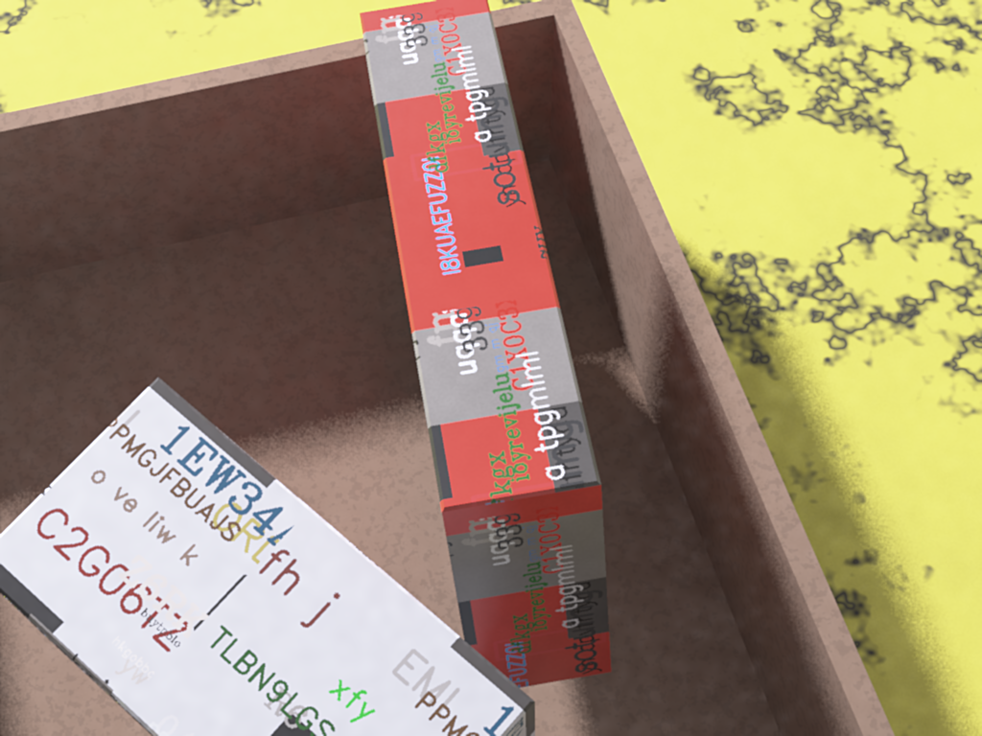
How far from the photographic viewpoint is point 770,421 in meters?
0.61

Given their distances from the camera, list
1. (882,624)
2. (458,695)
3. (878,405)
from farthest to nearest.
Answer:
(878,405)
(882,624)
(458,695)

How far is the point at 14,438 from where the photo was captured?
602 millimetres

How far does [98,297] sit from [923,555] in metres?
0.28

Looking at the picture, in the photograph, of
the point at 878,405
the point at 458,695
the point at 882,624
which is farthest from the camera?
the point at 878,405

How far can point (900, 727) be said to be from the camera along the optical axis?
547 mm

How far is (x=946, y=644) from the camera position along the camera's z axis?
562 millimetres

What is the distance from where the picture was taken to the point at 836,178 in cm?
66.6

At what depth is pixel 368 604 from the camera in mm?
443

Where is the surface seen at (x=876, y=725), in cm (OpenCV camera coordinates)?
(9.7, 9.0, 46.7)

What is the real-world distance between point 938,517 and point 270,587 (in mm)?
240

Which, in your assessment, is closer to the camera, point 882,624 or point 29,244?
point 882,624

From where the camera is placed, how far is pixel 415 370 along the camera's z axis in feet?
2.02

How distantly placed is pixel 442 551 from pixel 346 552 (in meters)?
0.13

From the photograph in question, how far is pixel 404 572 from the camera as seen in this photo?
57.4cm

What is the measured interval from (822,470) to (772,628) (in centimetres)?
8.7

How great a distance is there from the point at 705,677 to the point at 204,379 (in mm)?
191

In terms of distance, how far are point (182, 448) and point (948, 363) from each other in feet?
0.92

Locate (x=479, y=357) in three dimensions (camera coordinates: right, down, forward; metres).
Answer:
(-0.003, -0.002, 0.455)

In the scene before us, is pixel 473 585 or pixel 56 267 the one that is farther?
pixel 56 267

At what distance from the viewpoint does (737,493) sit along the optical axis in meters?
0.53

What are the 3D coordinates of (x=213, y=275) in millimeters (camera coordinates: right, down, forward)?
(-95, -32, 639)
